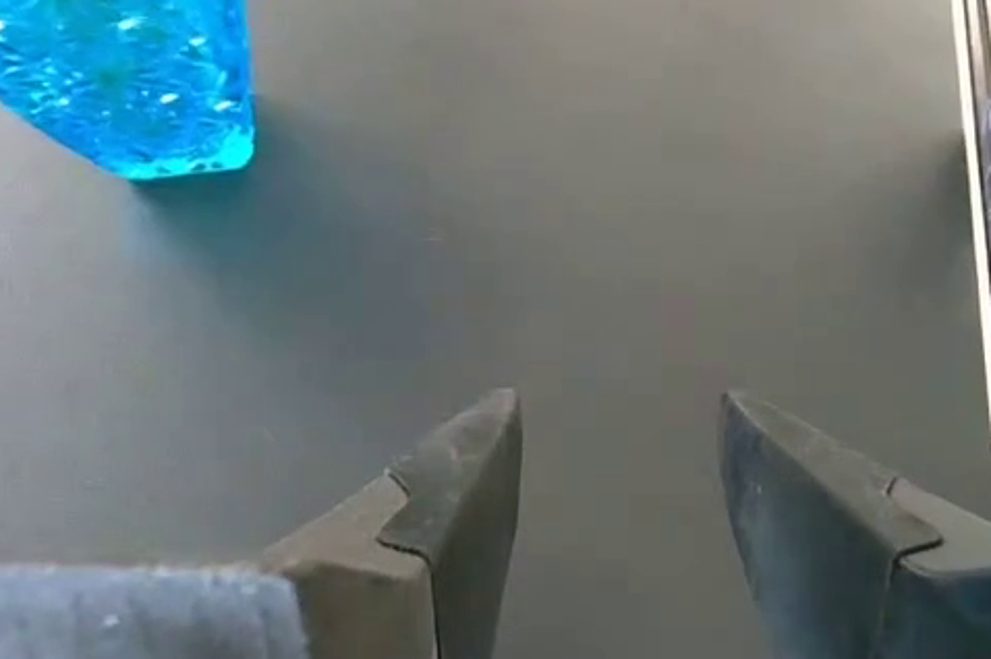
(1) Horizontal and vertical move so the jaws point at the blue vase located at <86, 19>?
(A) 11.8 centimetres right; 6.5 centimetres up
(B) 11.8 centimetres left; 6.5 centimetres up
(C) 11.8 centimetres left; 6.5 centimetres down
(D) 11.8 centimetres right; 6.5 centimetres down
Solution: B
(2) Quick check: fingertips to the blue vase located at <86, 19>, along the approach axis, how far?
(A) 0.7 centimetres
(B) 3.2 centimetres
(C) 6.5 centimetres
(D) 1.5 centimetres
Solution: C
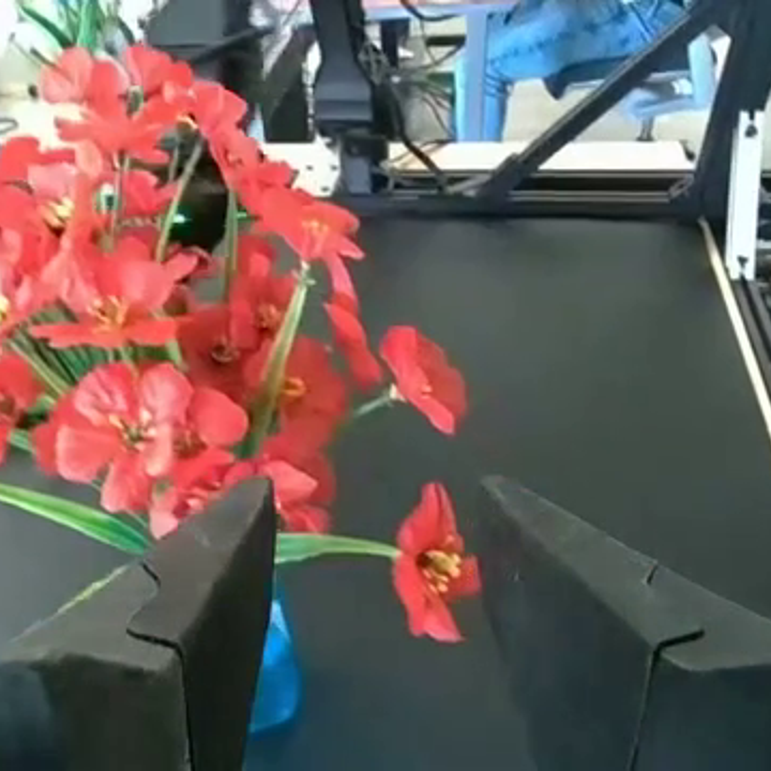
(3) Horizontal and vertical move so the jaws point at the red bouquet located at <97, 343>?
(A) 5.8 centimetres right; 1.4 centimetres up
(B) 5.8 centimetres left; 1.4 centimetres up
Solution: B
(4) Quick check: fingertips to the blue vase located at <279, 675>, along the approach axis, how far?
(A) 31.0 centimetres
(B) 19.0 centimetres
(C) 50.6 centimetres
Solution: B
